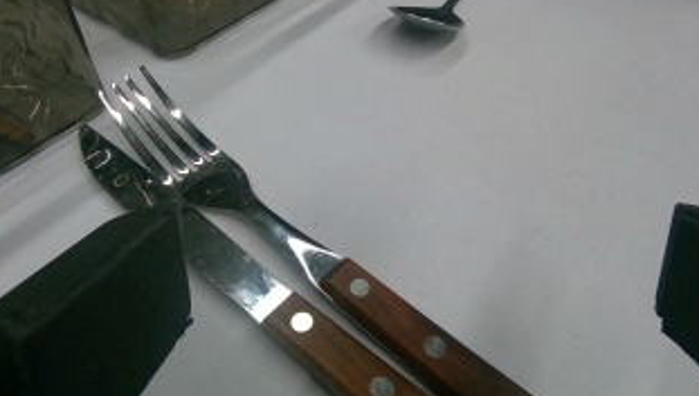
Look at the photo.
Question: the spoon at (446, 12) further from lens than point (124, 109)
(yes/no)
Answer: yes

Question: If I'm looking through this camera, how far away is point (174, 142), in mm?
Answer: 181

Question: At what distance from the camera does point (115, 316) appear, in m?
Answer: 0.070

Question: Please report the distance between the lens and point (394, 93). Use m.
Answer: 0.212

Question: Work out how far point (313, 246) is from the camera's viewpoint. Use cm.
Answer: 15.7

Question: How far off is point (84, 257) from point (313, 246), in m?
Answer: 0.090

